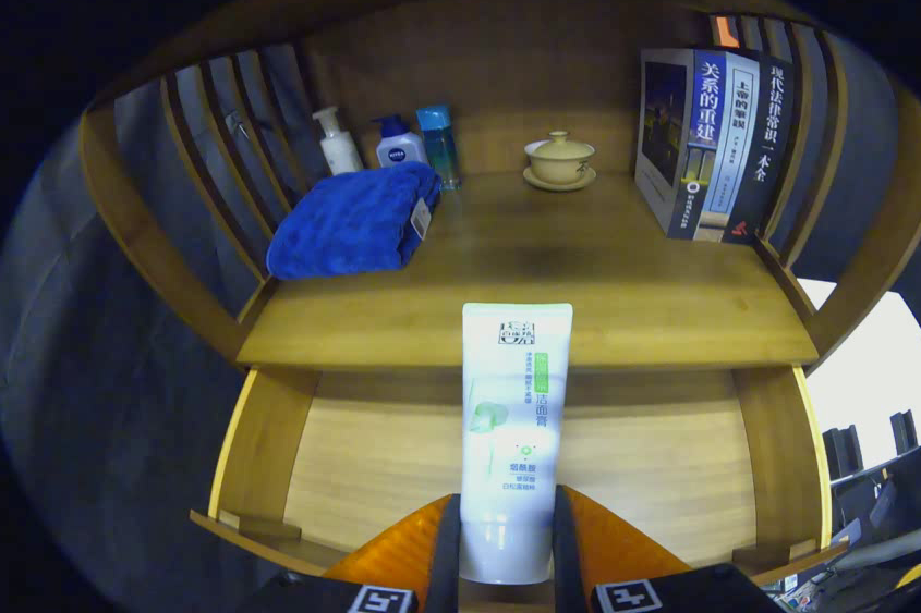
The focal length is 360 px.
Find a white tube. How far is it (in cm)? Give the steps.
Position in the image: (513, 333)
Edge pixels: (463, 442), (558, 444)
Span in the image = sqrt((558 - 463)**2 + (444 - 442)**2) = 95 px
True span ~ 3.8 cm
Depth = focal length * true span / span in the image = 360 * 3.8 / 95 = 14.4 cm
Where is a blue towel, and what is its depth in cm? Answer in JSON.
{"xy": [344, 235], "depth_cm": 32.0}
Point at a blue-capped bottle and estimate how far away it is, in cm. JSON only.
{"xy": [432, 115], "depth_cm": 34.5}
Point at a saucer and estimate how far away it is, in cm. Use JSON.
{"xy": [528, 175], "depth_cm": 43.4}
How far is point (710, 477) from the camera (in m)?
0.318
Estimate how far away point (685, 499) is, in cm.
31.0
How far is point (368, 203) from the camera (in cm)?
34.7
